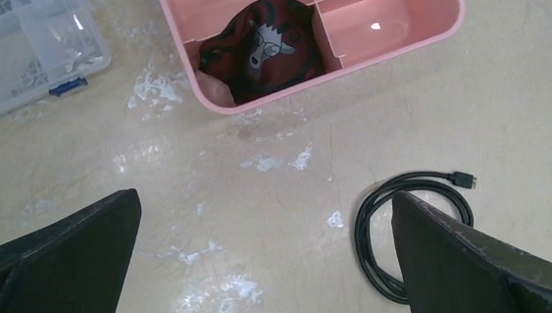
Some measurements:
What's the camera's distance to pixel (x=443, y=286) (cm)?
10.2cm

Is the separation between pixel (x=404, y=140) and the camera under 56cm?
yes

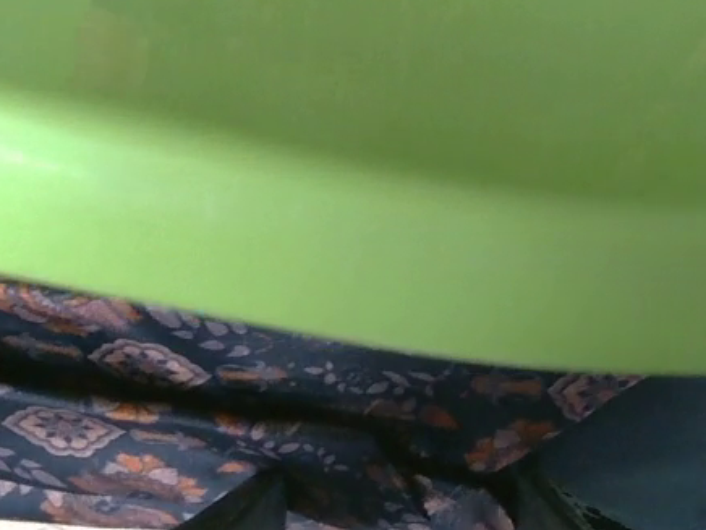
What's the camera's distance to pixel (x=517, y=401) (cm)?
12.9cm

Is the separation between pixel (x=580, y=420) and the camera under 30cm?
yes

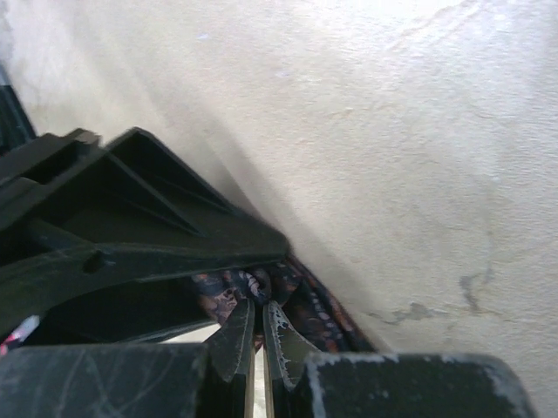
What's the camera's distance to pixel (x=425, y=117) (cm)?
11.7cm

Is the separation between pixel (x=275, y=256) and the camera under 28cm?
yes

